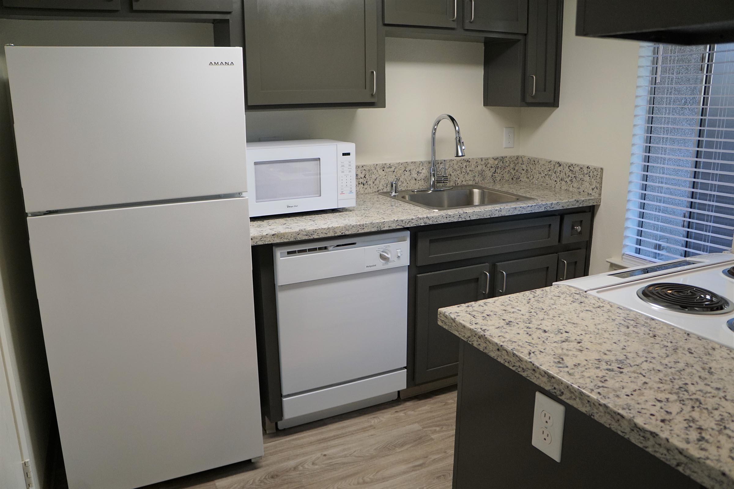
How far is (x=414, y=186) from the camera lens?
3.11 meters

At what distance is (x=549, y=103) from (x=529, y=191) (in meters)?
0.49

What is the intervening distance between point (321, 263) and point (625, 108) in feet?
5.44

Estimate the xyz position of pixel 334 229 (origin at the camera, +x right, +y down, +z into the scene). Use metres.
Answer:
(-0.13, -0.06, 2.24)

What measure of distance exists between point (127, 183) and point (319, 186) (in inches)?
32.6

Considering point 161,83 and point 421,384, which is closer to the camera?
point 161,83

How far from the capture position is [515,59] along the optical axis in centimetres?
297

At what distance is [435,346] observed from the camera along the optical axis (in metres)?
2.64

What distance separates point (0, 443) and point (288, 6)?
1.79 m

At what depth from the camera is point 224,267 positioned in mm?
1981

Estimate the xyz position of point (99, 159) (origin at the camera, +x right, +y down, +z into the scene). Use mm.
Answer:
(-819, -262, 1745)

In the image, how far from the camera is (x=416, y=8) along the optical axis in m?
2.58

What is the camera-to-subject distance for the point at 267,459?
89.5 inches

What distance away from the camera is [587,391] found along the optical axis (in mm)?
955

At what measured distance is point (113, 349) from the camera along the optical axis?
1.89 meters

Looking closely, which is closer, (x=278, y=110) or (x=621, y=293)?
(x=621, y=293)

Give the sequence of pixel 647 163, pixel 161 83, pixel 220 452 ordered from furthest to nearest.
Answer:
pixel 647 163, pixel 220 452, pixel 161 83

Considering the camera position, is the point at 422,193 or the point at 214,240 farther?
the point at 422,193

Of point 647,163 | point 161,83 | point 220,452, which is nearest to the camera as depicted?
point 161,83

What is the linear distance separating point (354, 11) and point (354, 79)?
0.28m

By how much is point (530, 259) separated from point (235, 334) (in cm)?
147

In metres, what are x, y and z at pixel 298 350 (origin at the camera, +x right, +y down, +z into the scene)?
(-0.28, 0.43, 2.33)

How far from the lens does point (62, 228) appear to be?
5.73ft
